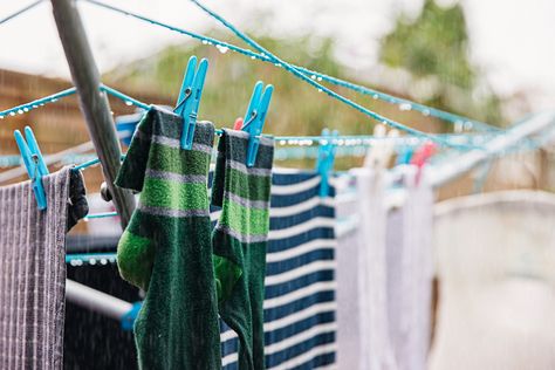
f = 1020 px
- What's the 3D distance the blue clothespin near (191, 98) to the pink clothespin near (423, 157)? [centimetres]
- Roughly 61.6 cm
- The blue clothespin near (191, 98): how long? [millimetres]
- Roughly 78 mm
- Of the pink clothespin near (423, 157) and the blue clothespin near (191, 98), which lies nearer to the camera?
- The blue clothespin
